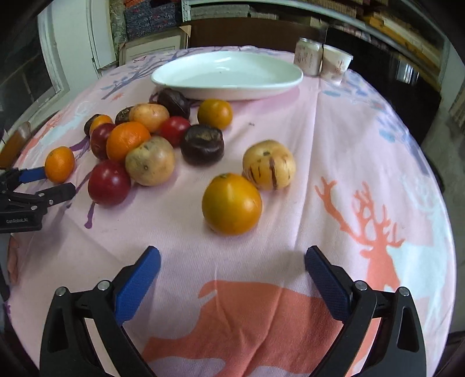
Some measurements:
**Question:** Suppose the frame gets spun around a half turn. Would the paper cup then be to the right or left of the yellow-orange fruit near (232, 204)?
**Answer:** left

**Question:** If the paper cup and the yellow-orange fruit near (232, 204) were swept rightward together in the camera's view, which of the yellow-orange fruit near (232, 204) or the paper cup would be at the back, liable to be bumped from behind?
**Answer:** the yellow-orange fruit

